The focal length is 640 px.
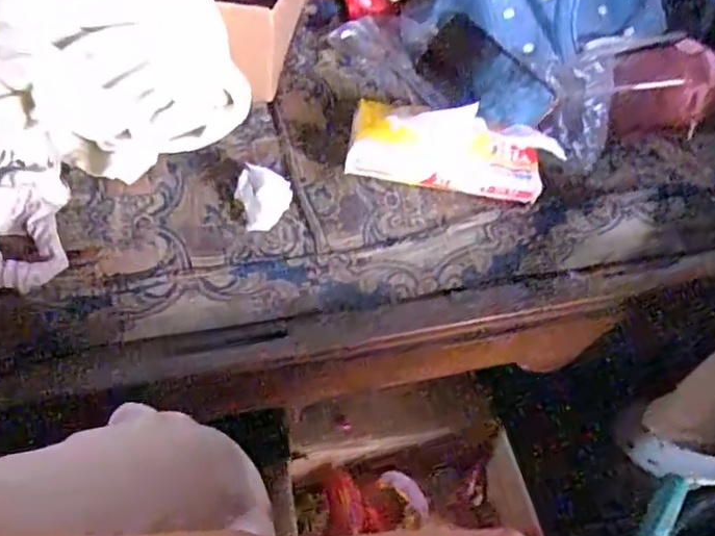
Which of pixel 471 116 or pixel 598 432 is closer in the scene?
pixel 471 116

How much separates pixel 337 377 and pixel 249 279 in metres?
0.131

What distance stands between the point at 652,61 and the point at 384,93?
278 mm

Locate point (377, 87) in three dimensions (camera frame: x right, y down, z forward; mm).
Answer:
(20, -195, 698)

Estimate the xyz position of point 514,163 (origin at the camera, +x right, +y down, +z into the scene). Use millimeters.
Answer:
(142, -95, 594)

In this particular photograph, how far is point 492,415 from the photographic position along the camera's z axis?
26.66 inches

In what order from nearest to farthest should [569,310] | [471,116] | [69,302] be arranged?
[69,302] < [471,116] < [569,310]

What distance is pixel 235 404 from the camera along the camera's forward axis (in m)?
0.569

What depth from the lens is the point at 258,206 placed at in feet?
1.763

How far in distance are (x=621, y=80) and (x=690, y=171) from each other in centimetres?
11.4

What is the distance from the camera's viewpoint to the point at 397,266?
573 millimetres

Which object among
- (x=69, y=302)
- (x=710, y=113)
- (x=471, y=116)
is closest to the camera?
(x=69, y=302)

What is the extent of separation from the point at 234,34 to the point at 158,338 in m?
0.303

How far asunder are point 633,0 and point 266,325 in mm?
534

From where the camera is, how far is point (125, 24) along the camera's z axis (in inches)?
19.87

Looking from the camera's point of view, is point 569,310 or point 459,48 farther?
point 459,48

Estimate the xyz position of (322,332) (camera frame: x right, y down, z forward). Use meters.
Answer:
(-0.031, 0.056, 0.552)

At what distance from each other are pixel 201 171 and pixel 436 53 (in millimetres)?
312

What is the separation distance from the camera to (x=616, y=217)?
629 millimetres

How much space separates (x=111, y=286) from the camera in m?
0.494

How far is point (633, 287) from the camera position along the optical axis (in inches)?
25.19

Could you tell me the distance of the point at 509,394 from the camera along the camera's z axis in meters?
0.674

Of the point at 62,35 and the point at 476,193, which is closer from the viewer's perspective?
the point at 62,35
